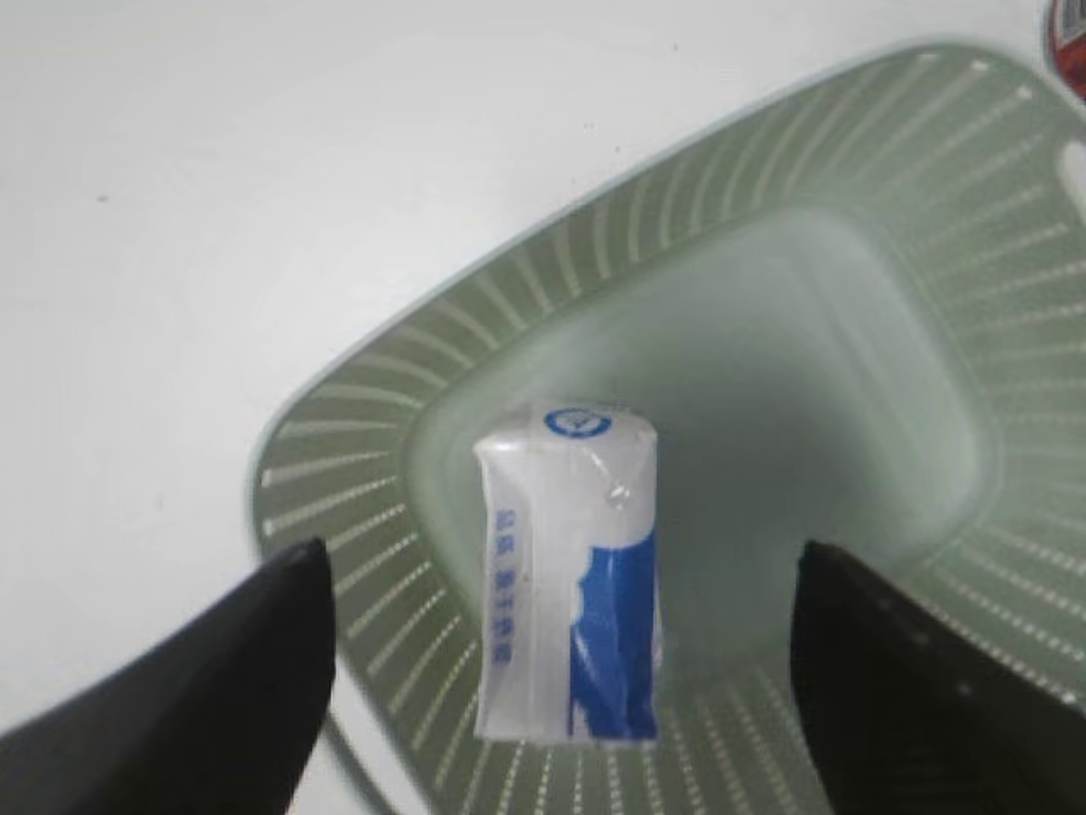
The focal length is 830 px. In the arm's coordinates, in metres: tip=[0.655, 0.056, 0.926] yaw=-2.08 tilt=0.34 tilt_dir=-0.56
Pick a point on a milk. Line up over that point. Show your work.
Milk: at (567, 578)
Going straight down, the gripper lands at: (554, 537)
Offset right in the image ≈ 0.003 m
Offset up in the image ≈ -0.009 m
Image right, in the arm's axes = (cos(yaw), sin(yaw)) = (cos(-2.08), sin(-2.08)) = (-0.487, -0.873)
Image up, in the arm's axes = (-sin(yaw), cos(yaw)) = (0.873, -0.487)
Move = offset right · image right + offset up · image up = 0.003 · (-0.487, -0.873) + (-0.009) · (0.873, -0.487) = (-0.009, 0.002) m
Target = tip + move = (0.655, 0.056) + (-0.009, 0.002) = (0.646, 0.058) m
Distance to move = √((-0.009)² + 0.002²) = 0.009 m
Already lined up (within 0.02 m)? 0.009 < 0.02, so yes
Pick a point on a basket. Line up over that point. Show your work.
Basket: at (817, 204)
Going straight down, the gripper lands at: (554, 537)
Offset right in the image ≈ 0.084 m
Offset up in the image ≈ 0.087 m
Image right, in the arm's axes = (cos(yaw), sin(yaw)) = (cos(-2.08), sin(-2.08)) = (-0.487, -0.873)
Image up, in the arm's axes = (-sin(yaw), cos(yaw)) = (0.873, -0.487)
Move = offset right · image right + offset up · image up = 0.084 · (-0.487, -0.873) + 0.087 · (0.873, -0.487) = (0.035, -0.116) m
Target = tip + move = (0.655, 0.056) + (0.035, -0.116) = (0.690, -0.060) m
Distance to move = √(0.035² + (-0.116)²) = 0.121 m
Already lined up (within 0.02 m)? 0.121 ≥ 0.02, so no
